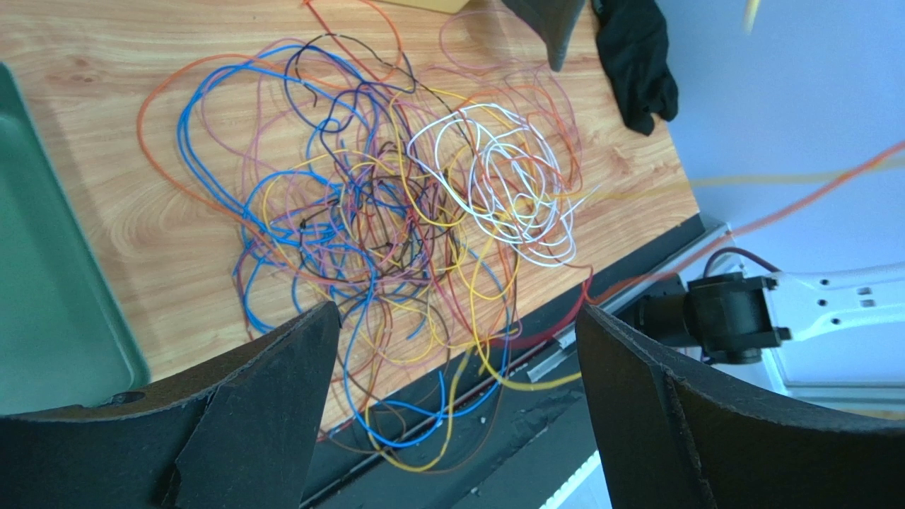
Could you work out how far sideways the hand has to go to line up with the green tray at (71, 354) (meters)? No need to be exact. 0.21 m left
